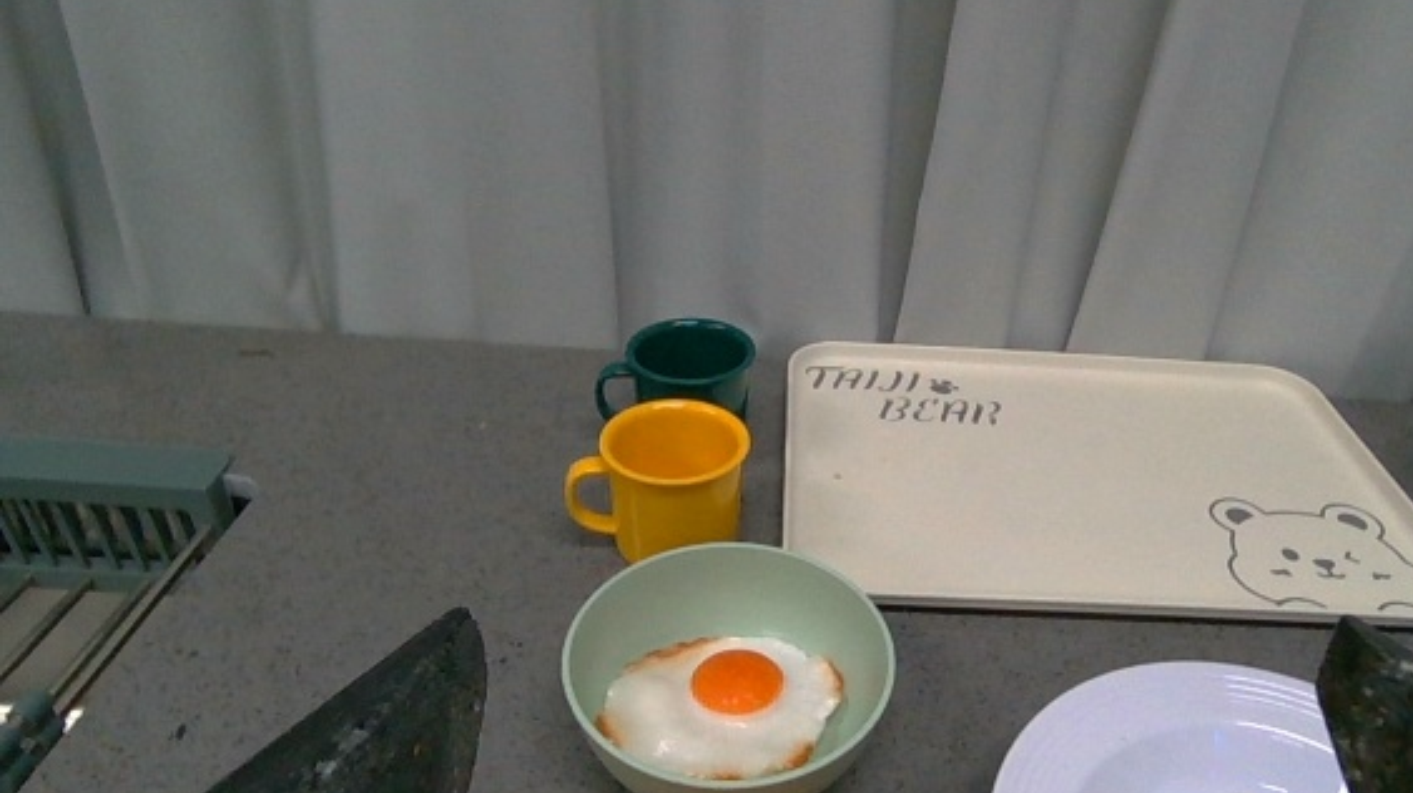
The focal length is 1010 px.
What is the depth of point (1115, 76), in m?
0.62
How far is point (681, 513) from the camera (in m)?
0.50
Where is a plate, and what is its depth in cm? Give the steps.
Pixel: (957, 475)
Endpoints: (786, 470), (1408, 497)
Size in the image = √((1408 - 786)² + (497 - 470)²) = 623 px
Actual size ≈ 38.5 cm
Depth = focal length · actual size / size in the image = 1010 · 38.5 / 623 = 62.4 cm
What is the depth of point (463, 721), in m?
0.09
